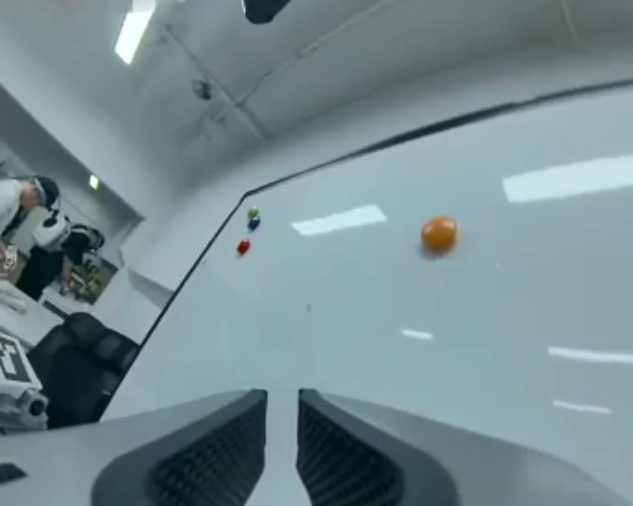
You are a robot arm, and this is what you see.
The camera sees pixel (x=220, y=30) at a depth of 191 cm.
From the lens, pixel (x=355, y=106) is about 184 cm away.
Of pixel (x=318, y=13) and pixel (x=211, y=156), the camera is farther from pixel (x=211, y=156).
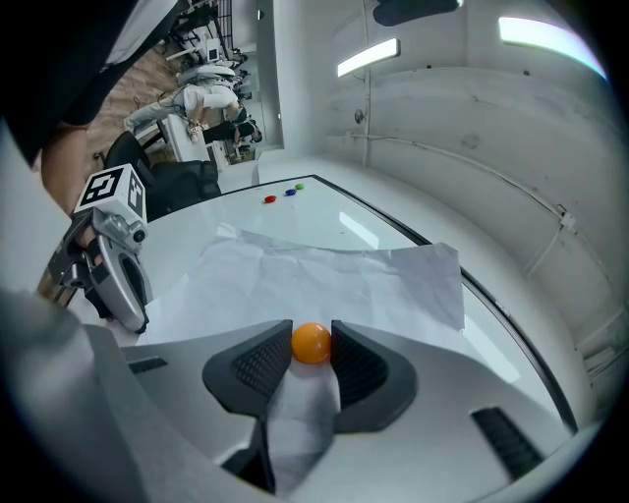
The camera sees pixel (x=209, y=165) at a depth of 107 cm.
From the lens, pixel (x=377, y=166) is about 195 cm away.
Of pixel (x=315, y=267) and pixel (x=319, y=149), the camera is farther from pixel (x=319, y=149).
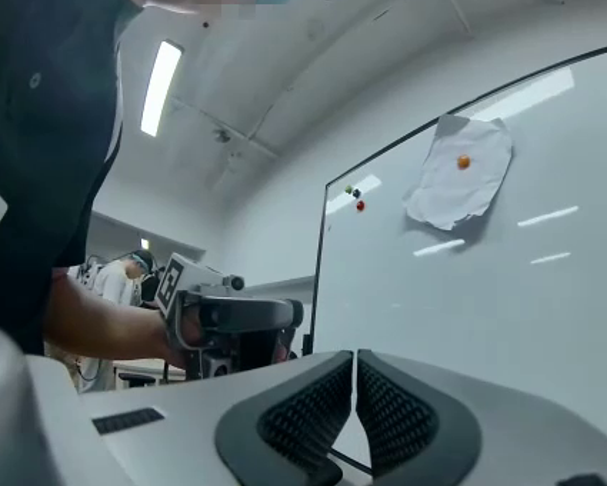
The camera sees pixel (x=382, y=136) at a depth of 132 cm.
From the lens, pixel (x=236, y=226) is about 343 cm away.
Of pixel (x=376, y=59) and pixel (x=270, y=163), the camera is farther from pixel (x=270, y=163).
